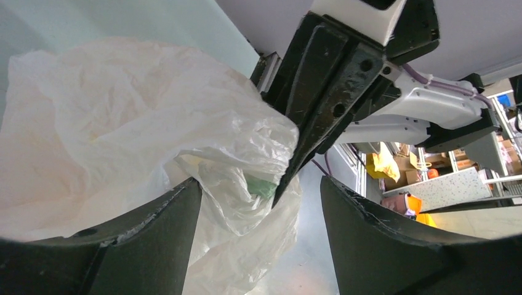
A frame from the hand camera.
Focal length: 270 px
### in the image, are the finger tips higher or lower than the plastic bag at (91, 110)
lower

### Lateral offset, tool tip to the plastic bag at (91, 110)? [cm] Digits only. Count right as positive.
-12.5

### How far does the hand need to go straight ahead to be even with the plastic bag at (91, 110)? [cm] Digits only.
6.4

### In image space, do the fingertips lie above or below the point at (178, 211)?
above

